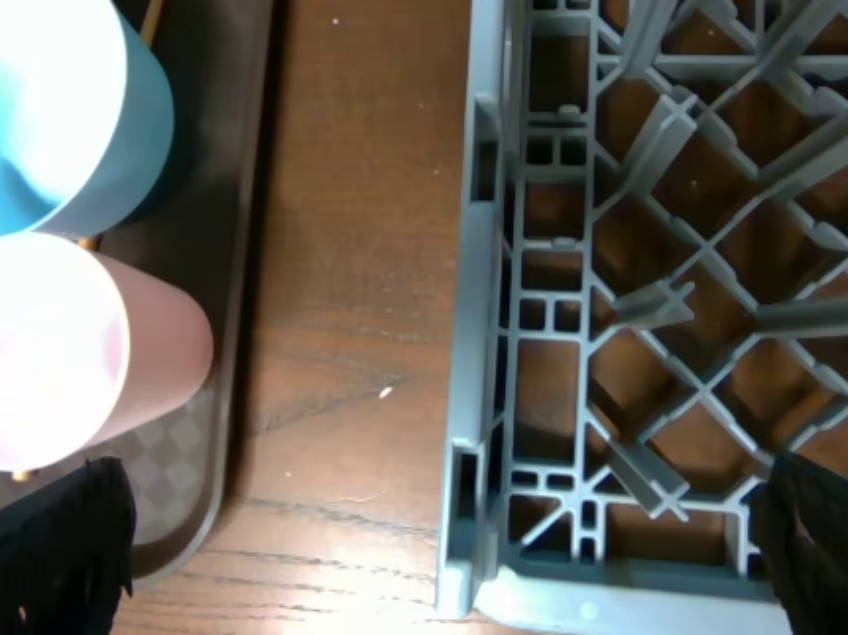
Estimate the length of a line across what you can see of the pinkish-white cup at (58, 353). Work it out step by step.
True size ≈ 7.1 cm
Endpoints: (7, 236), (97, 441)
Apparent size = √((97 - 7)² + (441 - 236)²) = 224 px
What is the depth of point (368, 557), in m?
0.265
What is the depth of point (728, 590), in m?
0.224
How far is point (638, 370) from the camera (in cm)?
25.8
